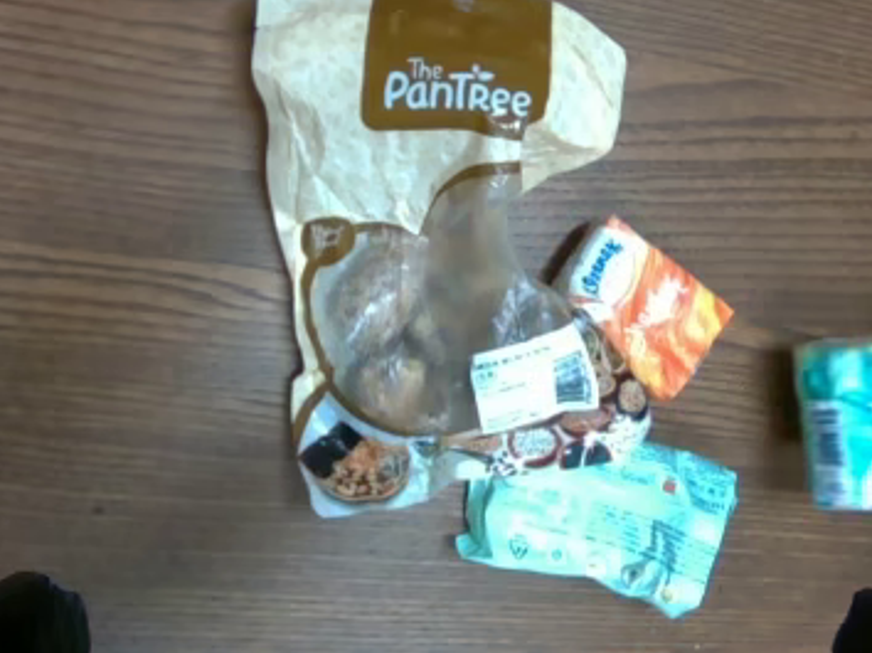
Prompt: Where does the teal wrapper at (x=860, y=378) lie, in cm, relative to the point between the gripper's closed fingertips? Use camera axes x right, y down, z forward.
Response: (18.1, -1.7, 25.5)

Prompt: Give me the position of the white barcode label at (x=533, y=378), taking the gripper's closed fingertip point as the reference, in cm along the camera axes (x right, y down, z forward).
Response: (3.3, -1.9, 21.3)

